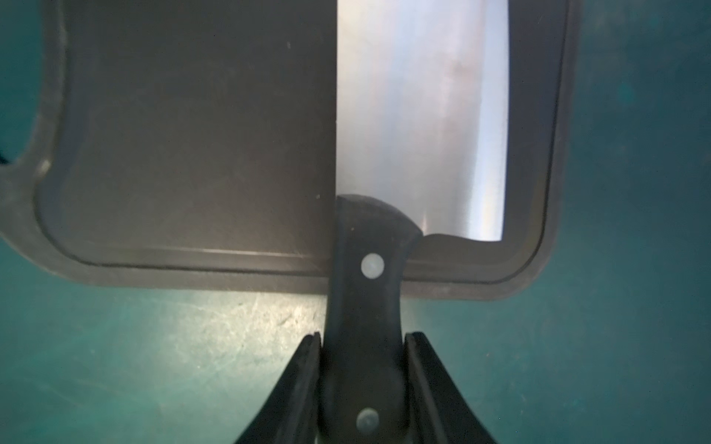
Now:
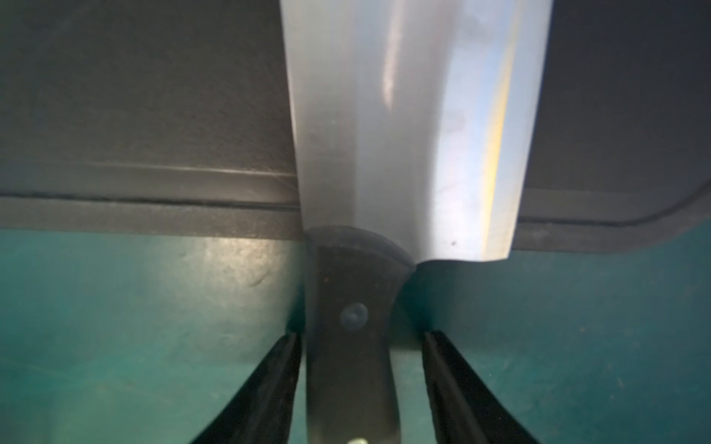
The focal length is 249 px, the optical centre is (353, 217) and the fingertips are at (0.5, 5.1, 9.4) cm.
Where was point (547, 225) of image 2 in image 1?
[449, 284]
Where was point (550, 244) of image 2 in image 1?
[453, 295]
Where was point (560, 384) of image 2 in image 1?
[483, 401]
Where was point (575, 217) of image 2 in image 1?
[464, 279]
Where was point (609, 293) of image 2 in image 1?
[497, 328]
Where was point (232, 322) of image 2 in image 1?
[263, 351]
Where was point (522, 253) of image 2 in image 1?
[439, 300]
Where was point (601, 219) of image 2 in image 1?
[479, 279]
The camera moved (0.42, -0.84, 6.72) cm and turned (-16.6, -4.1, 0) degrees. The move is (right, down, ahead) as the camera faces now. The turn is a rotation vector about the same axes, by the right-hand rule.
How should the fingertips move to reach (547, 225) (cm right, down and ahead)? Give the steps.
Same point in image 1: (449, 284)
Lens distortion: small
With the camera's turn undone = (449, 284) rotated by (16.6, 4.1, 0) degrees = (466, 211)
Shift in x = 466 - 547 = -81 px
Pixels from centre = 466 - 353 = 113 px
Depth = (focal length * move right - pixels from centre * move ahead) / shift = (249 * 0.42 - 113 * 6.72) / (-81) = (104.58 - 759.36) / (-81) = -654.78 / (-81) = 8.1 cm
Right of the camera = (x - centre x) * depth / focal length = (547 - 353) * 8.1 / 249 = 6.3 cm
Down from the camera = (y - centre y) * depth / focal length = (225 - 217) * 8.1 / 249 = 0.3 cm
From the fingertips = (right, down, depth) - fingertips = (6.3, 0.3, 8.1) - (0.5, 5.1, 9.4) = (5.8, -4.8, -1.3) cm
Is that point where the fingertips would close? no
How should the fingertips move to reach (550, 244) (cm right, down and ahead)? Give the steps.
Same point in image 1: (453, 295)
Lens distortion: small
With the camera's turn undone = (453, 295) rotated by (16.6, 4.1, 0) degrees = (469, 222)
Shift in x = 469 - 550 = -81 px
Pixels from centre = 469 - 353 = 116 px
Depth = (focal length * move right - pixels from centre * move ahead) / shift = (249 * 0.42 - 116 * 6.72) / (-81) = (104.58 - 779.52) / (-81) = -674.94 / (-81) = 8.3 cm
Right of the camera = (x - centre x) * depth / focal length = (550 - 353) * 8.3 / 249 = 6.6 cm
Down from the camera = (y - centre y) * depth / focal length = (244 - 217) * 8.3 / 249 = 0.9 cm
From the fingertips = (right, down, depth) - fingertips = (6.6, 0.9, 8.3) - (0.5, 5.1, 9.4) = (6.1, -4.2, -1.1) cm
Is that point where the fingertips would close? no
